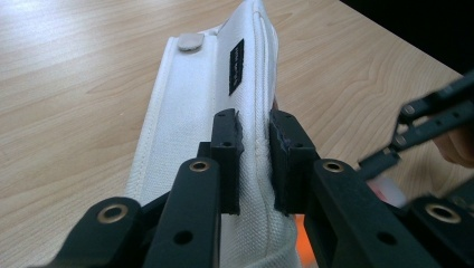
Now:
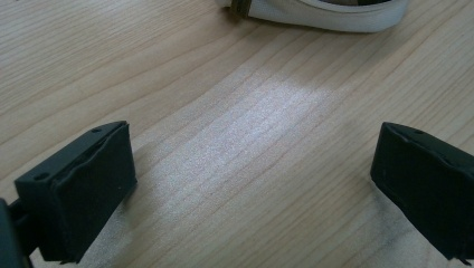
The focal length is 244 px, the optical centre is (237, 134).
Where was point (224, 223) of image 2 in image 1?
out of view
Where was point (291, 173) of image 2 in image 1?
out of view
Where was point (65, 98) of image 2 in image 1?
out of view
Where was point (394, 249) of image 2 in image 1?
out of view
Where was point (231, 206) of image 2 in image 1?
out of view
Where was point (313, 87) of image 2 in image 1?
out of view
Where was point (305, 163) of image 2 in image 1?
out of view
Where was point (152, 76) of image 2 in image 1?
out of view
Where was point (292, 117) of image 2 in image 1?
out of view
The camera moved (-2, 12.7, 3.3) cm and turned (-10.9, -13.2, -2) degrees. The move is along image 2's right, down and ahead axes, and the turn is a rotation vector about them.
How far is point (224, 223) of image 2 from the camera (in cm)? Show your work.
Match in image 1: out of view, so can't triangulate
Depth: about 9.1 cm
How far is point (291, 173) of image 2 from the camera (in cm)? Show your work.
Match in image 1: out of view, so can't triangulate
Depth: about 10.0 cm
